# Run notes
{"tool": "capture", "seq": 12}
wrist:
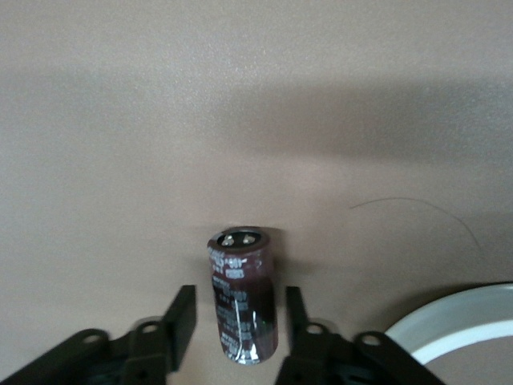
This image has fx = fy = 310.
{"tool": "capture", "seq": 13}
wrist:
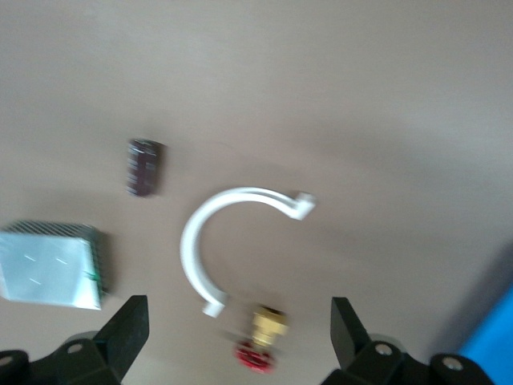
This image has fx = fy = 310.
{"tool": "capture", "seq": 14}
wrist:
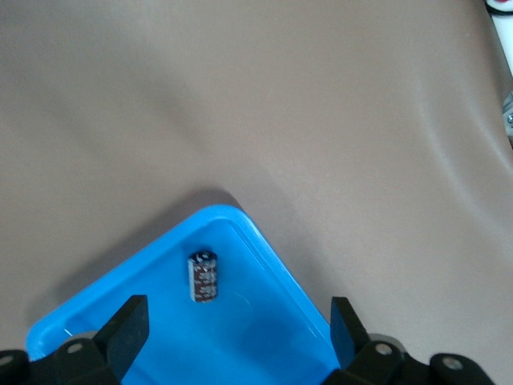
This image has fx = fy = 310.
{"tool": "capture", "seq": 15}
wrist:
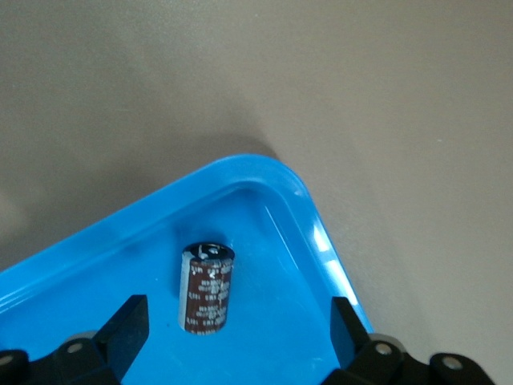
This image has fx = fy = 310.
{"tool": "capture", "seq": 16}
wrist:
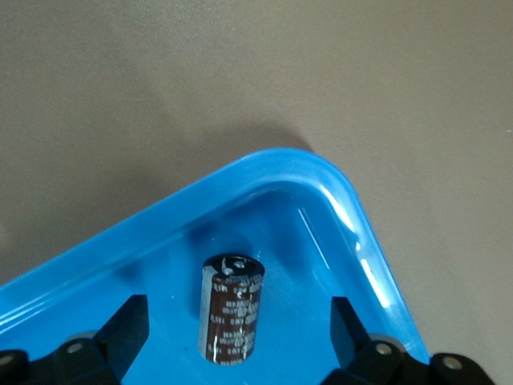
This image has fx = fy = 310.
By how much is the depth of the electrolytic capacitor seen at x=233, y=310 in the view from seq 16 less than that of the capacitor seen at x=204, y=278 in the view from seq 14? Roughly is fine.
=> 17 cm
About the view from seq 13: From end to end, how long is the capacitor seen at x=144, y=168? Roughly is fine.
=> 7 cm
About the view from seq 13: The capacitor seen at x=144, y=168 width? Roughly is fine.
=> 4 cm
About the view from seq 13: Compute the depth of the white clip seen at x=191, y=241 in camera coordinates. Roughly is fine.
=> 37 cm
